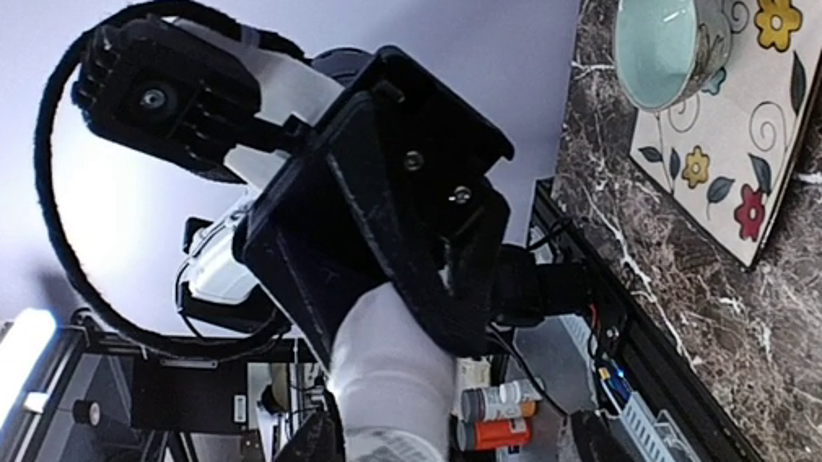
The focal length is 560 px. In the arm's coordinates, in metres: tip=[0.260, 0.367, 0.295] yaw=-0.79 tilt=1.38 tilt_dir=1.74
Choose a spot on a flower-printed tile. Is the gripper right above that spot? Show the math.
Flower-printed tile: at (718, 150)
Going straight down, the gripper lands: right of the picture
Error right in the picture ~ -0.247 m
Error up in the picture ~ 0.104 m
Picture right, in the arm's axes = (cos(yaw), sin(yaw)) = (cos(-0.79), sin(-0.79)) = (0.704, -0.710)
Picture up, in the arm's axes = (-sin(yaw), cos(yaw)) = (0.710, 0.704)
Move = error right * picture right + error up * picture up = -0.247 * (0.704, -0.710) + 0.104 * (0.710, 0.704) = (-0.100, 0.249) m
New position = tip + move = (0.260, 0.367) + (-0.100, 0.249) = (0.160, 0.616) m
Length of the move = sqrt((-0.100)**2 + 0.249**2) = 0.268 m
Lined up (within 0.02 m)? 0.268 >= 0.02, so no
